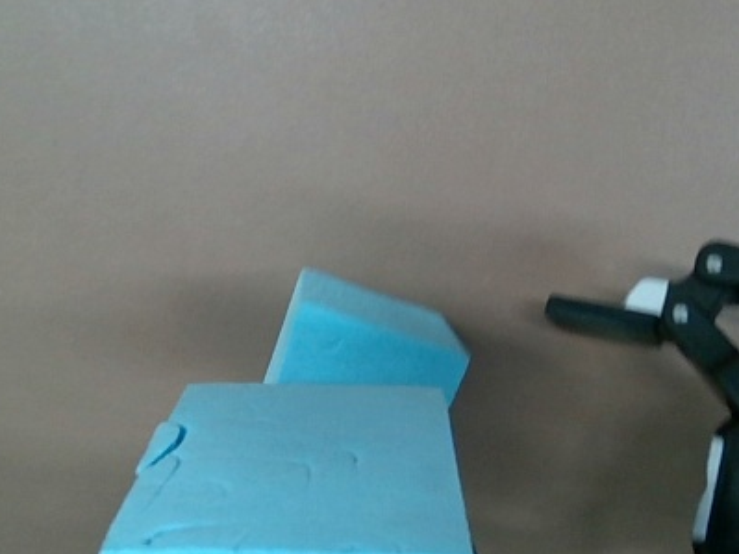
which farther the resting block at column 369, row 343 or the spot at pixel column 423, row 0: The spot at pixel column 423, row 0.
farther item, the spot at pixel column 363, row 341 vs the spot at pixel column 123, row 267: The spot at pixel column 123, row 267.
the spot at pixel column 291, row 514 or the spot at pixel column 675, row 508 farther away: The spot at pixel column 675, row 508.
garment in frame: No.
